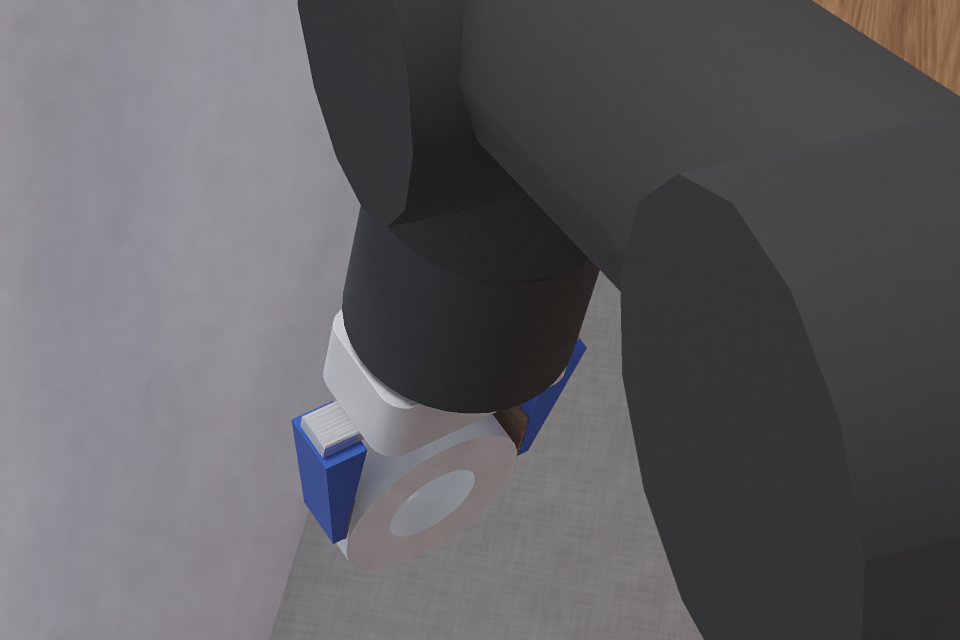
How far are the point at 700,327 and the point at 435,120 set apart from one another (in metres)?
0.198

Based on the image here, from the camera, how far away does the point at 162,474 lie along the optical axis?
1.539 meters

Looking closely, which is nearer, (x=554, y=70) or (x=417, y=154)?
(x=554, y=70)

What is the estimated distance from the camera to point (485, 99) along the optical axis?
0.601 metres

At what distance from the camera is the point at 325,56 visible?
684 mm

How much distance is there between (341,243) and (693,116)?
155.2 cm

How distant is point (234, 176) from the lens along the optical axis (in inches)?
63.85

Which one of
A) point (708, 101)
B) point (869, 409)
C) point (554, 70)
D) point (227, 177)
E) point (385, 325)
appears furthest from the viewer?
point (227, 177)

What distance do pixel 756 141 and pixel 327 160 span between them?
1.464 metres

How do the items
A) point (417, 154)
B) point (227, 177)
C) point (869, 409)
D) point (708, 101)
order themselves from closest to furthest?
point (869, 409), point (708, 101), point (417, 154), point (227, 177)

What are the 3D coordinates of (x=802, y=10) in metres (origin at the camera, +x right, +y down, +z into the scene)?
(0.065, -0.062, 0.538)

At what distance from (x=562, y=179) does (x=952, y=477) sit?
17.4cm

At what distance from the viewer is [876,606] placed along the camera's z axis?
0.398m

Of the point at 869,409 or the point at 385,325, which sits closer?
the point at 869,409

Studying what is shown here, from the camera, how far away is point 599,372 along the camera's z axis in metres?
2.197

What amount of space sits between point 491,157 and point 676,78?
12.3 centimetres

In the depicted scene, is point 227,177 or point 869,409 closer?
point 869,409

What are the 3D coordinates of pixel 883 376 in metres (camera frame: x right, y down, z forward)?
(0.060, 0.008, 0.394)

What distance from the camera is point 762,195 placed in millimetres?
413

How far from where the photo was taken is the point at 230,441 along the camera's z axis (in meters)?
1.725

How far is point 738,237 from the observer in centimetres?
41.2

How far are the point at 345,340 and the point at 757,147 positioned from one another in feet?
0.998

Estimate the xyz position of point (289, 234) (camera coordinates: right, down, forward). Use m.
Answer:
(-0.130, -0.059, 1.829)
